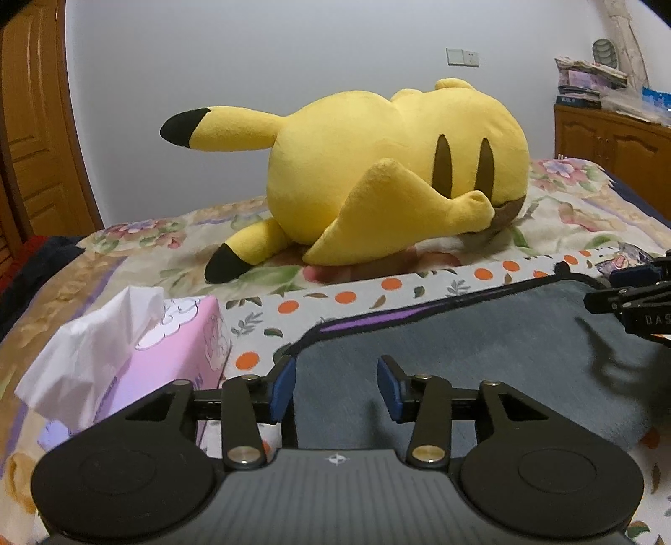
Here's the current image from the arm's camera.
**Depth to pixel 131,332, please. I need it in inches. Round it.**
Roughly 7 inches from the viewpoint.

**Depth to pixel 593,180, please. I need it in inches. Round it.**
Roughly 23 inches from the viewpoint.

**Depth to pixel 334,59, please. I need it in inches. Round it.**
Roughly 43 inches from the viewpoint.

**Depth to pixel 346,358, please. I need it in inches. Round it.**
Roughly 8 inches from the viewpoint.

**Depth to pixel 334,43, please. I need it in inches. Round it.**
Roughly 41 inches from the viewpoint.

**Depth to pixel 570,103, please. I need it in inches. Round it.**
Roughly 42 inches from the viewpoint.

